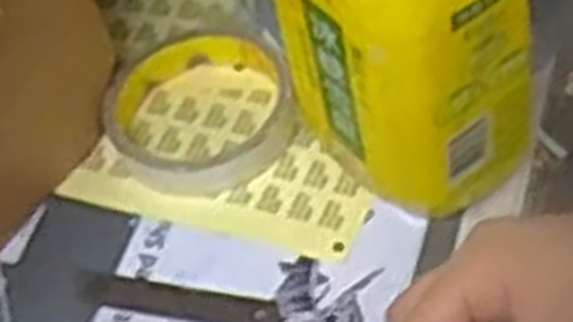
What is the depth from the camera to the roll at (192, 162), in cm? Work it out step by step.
Edge pixels: (105, 114), (294, 114)
Real span across the line of sight: about 8.8 cm
Apparent span = 294 - 105 = 189 px
Focal length: about 1210 px
Distance from the camera = focal length * real span / apparent span = 1210 * 8.8 / 189 = 56.3 cm
